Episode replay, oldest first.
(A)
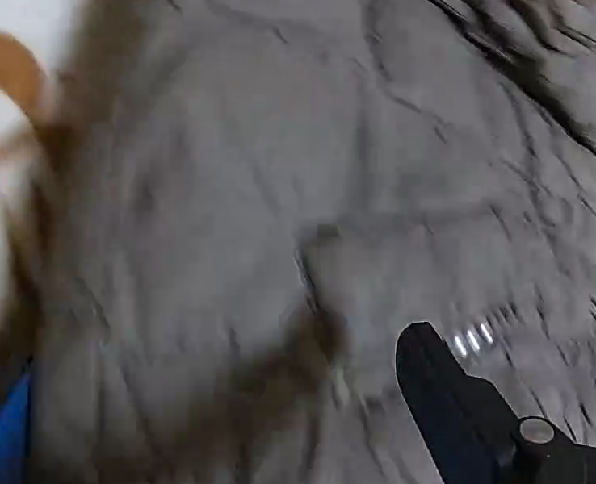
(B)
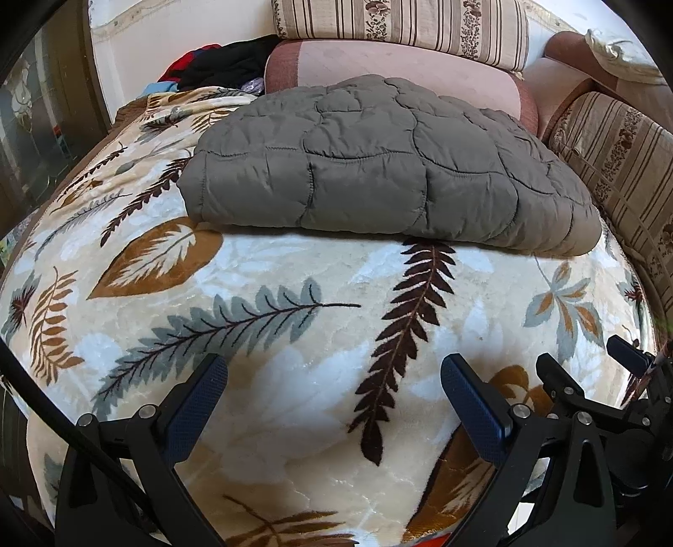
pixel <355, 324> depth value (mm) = 196
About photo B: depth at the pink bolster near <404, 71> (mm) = 476
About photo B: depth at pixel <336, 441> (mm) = 147
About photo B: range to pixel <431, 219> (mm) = 215
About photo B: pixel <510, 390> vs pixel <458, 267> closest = pixel <510, 390>
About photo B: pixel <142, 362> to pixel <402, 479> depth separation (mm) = 31
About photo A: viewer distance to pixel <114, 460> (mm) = 93
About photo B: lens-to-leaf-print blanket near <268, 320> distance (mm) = 195
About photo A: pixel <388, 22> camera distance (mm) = 208
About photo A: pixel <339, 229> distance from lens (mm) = 153
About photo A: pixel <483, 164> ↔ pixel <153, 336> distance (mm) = 188
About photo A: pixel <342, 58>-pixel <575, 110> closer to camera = pixel <342, 58>
